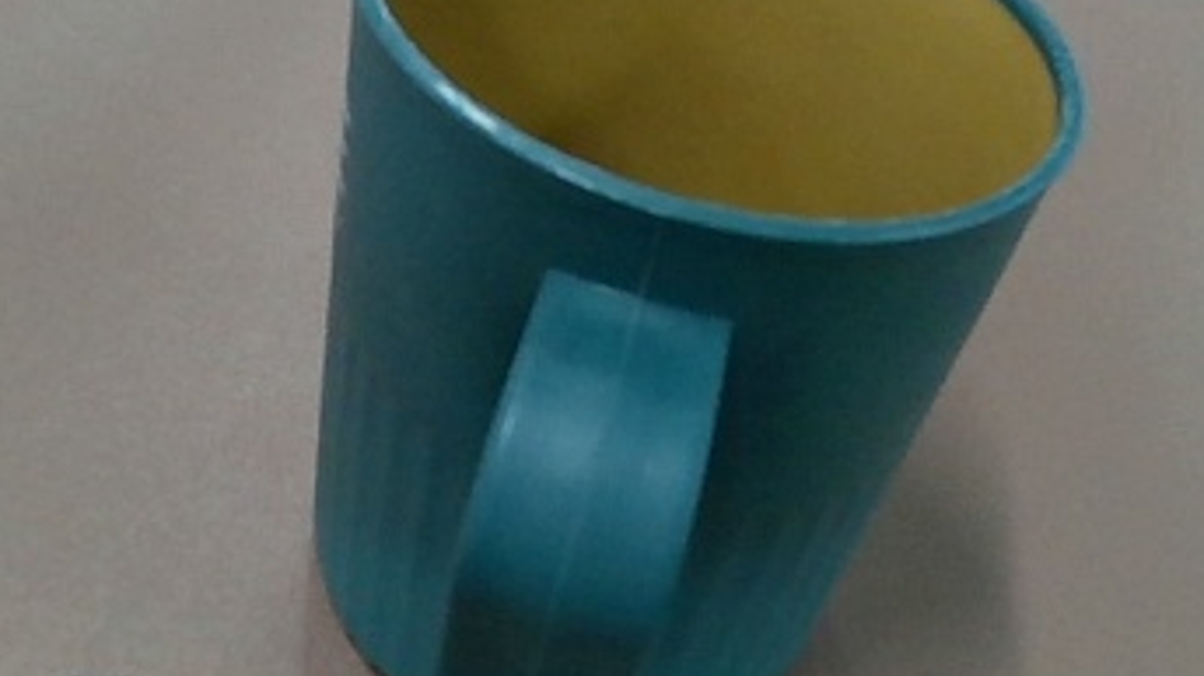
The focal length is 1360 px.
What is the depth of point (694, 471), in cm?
11.4
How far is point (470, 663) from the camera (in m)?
0.121
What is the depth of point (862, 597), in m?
0.206
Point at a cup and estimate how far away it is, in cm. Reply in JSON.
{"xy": [712, 134], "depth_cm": 19.8}
